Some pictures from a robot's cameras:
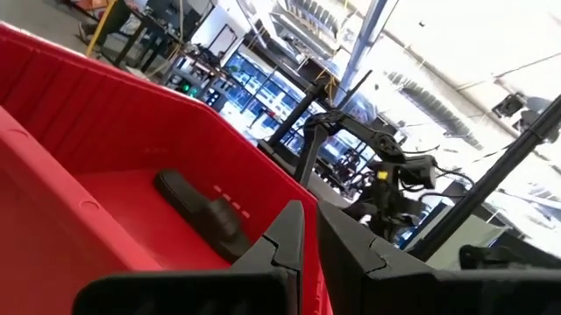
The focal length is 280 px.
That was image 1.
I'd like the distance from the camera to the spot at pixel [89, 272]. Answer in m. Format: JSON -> {"result_m": 0.156}
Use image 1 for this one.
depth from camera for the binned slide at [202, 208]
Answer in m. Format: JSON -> {"result_m": 0.612}
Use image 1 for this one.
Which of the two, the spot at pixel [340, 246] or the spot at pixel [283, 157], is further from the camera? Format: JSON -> {"result": "spot at pixel [283, 157]"}
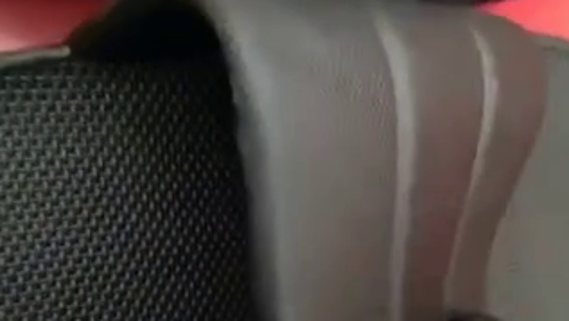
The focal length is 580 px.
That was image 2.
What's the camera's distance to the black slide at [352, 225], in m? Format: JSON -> {"result_m": 0.081}
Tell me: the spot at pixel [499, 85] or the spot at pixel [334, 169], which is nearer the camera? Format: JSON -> {"result": "spot at pixel [334, 169]"}
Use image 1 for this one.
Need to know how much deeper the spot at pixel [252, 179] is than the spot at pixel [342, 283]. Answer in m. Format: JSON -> {"result_m": 0.621}
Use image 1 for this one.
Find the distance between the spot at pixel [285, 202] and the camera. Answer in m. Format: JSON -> {"result_m": 0.689}
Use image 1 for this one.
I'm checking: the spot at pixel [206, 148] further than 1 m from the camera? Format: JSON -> {"result": false}
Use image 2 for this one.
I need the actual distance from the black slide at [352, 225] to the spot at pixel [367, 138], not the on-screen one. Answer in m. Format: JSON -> {"result_m": 0.012}
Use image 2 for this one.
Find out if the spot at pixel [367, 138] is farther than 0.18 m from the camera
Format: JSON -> {"result": false}
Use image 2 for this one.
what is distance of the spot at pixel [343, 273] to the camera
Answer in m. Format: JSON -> {"result_m": 0.080}
